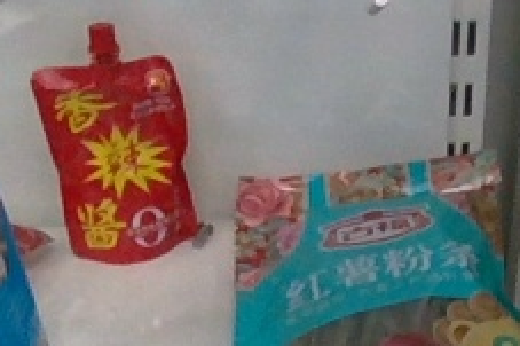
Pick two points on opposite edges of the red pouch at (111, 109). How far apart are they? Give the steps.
Physical size ≈ 17.4 cm
Edges: (91, 26), (147, 258)
Size in the image = √((147 - 91)² + (258 - 26)²) = 239 px
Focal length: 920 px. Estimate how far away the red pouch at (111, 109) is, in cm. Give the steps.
Depth = focal length × physical size / size in the image = 920 × 17.4 / 239 = 67.0 cm
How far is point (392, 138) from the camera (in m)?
0.712
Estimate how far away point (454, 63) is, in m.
0.689
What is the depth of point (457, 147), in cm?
72.2
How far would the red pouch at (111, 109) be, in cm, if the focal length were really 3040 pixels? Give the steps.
Depth = focal length × physical size / size in the image = 3040 × 17.4 / 239 = 221.3 cm
